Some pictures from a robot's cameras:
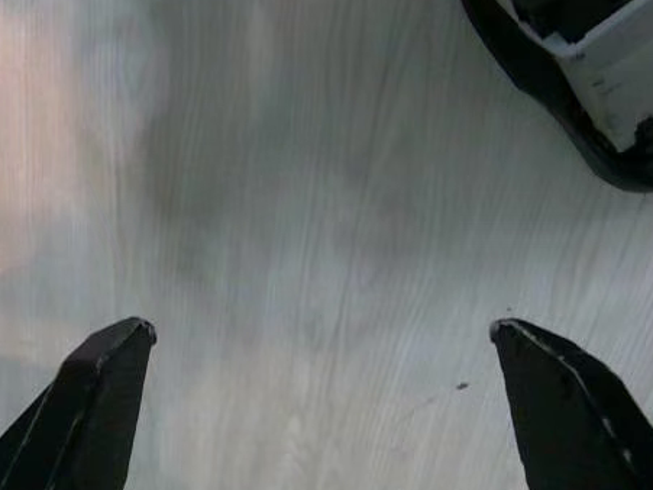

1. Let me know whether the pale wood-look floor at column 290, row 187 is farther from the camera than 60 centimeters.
no
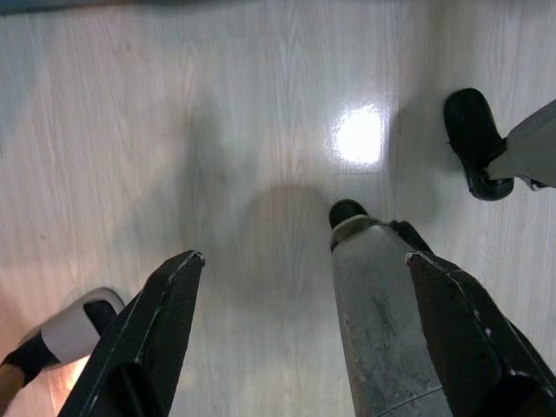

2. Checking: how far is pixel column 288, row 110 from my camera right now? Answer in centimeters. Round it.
59 centimeters
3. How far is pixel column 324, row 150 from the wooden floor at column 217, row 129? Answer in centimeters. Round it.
19 centimeters
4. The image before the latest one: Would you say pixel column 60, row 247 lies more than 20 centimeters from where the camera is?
yes
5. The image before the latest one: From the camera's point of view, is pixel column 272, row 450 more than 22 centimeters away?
yes
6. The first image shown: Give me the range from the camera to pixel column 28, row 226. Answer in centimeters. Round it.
42 centimeters
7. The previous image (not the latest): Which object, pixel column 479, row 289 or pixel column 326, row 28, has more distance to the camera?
pixel column 479, row 289
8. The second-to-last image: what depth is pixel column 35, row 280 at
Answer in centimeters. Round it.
44 centimeters
